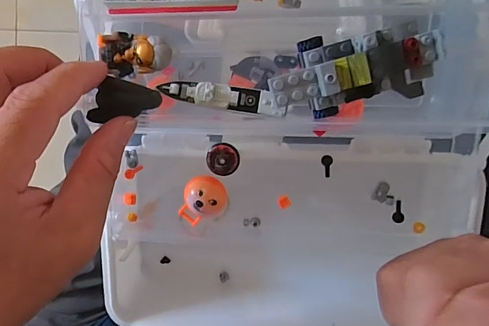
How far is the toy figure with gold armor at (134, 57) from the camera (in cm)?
22.9
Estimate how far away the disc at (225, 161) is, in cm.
27.8
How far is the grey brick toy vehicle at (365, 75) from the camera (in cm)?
20.6
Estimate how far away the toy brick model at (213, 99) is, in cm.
23.2
